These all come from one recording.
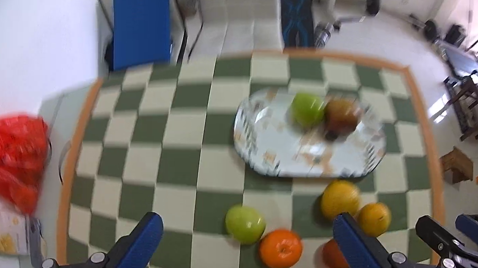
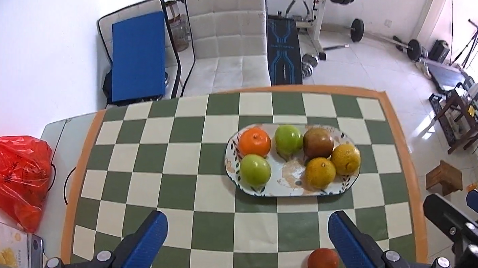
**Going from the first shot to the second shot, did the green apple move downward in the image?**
yes

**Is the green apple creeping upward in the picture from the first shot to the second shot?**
no

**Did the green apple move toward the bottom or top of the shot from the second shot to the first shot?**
top

